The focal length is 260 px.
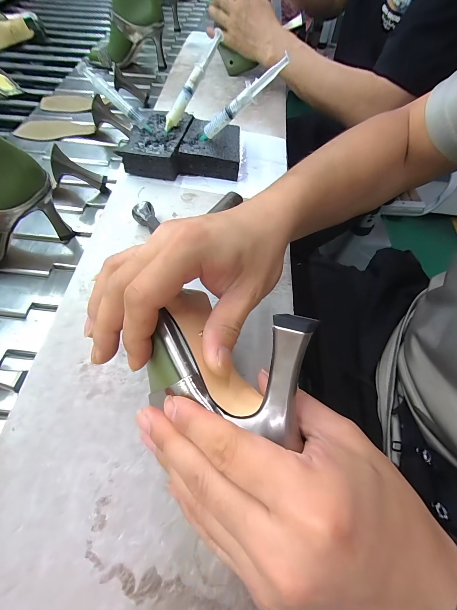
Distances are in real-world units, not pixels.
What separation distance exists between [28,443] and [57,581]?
9.5 centimetres

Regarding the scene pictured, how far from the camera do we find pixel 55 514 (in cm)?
19.1

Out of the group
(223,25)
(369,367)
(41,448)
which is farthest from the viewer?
(223,25)

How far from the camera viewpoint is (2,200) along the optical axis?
303mm

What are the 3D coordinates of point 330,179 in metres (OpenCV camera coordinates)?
(0.089, -0.109, 0.227)

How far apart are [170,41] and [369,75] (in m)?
0.700

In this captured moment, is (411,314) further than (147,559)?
Yes

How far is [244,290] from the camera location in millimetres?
172

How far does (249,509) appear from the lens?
0.112 meters

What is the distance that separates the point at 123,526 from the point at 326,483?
166mm

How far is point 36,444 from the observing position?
0.212m

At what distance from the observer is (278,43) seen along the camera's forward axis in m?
0.491

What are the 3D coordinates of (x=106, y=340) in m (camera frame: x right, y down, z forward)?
(-0.079, 0.023, 0.168)

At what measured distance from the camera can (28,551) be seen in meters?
0.180

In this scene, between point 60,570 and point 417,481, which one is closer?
point 60,570

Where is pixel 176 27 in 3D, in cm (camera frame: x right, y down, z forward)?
(-17.2, -90.8, 84.9)

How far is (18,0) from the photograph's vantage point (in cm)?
97.5

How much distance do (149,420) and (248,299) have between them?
0.095 meters

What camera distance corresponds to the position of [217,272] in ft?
0.533

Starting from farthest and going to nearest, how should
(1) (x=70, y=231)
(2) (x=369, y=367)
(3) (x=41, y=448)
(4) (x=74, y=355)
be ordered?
(1) (x=70, y=231) → (2) (x=369, y=367) → (4) (x=74, y=355) → (3) (x=41, y=448)

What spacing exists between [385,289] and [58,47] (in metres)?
1.150

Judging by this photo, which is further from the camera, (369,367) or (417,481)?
(369,367)

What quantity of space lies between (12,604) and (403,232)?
1.898 metres
